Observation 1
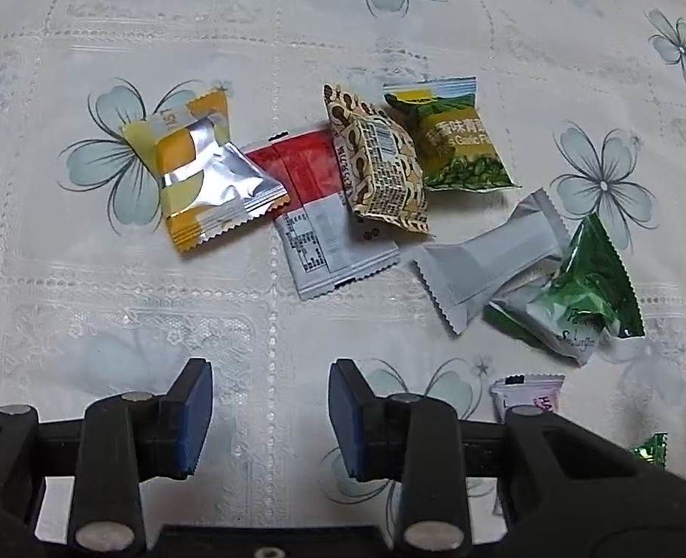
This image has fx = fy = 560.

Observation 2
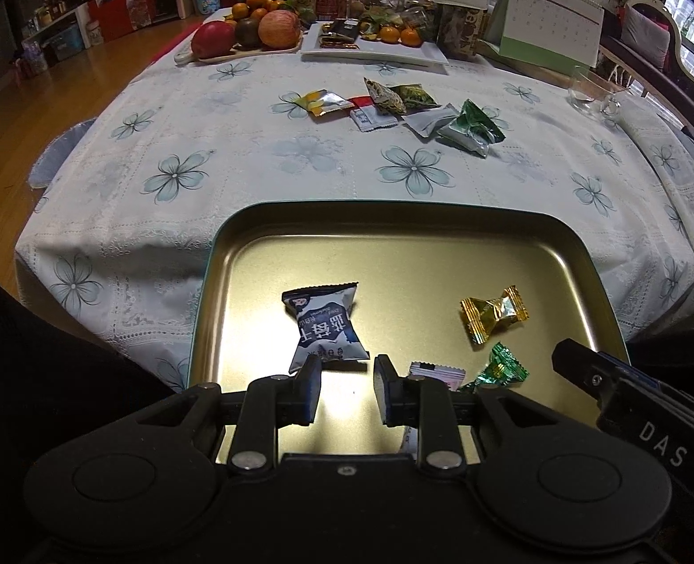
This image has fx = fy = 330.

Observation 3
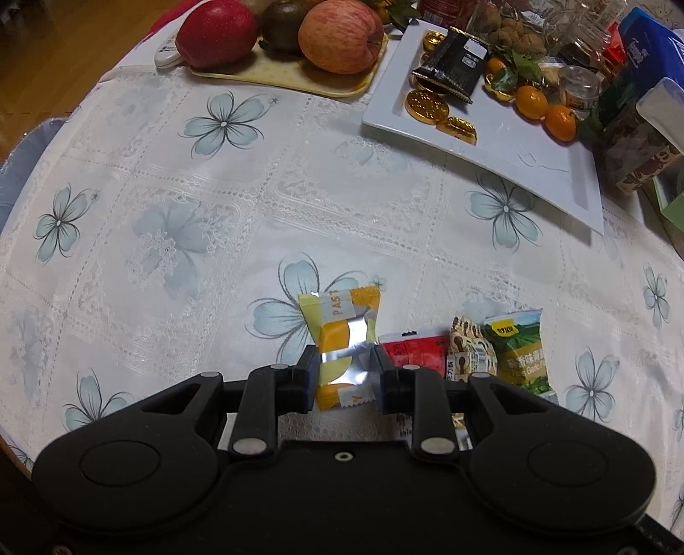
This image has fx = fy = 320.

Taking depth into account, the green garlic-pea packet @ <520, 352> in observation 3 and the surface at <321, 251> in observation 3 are 15.0 centimeters apart.
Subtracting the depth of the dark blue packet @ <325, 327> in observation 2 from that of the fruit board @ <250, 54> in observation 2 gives 26.5 centimeters.
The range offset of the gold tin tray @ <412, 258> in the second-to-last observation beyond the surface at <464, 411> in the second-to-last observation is 16.4 centimeters.
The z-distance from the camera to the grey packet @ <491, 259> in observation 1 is 24.4 centimeters.
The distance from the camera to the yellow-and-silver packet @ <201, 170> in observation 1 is 23.0 centimeters.
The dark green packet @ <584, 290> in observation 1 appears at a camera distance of 24.3 centimeters.
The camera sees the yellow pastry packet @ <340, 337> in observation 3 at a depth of 18.5 centimeters.
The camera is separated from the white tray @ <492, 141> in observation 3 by 25.8 centimeters.
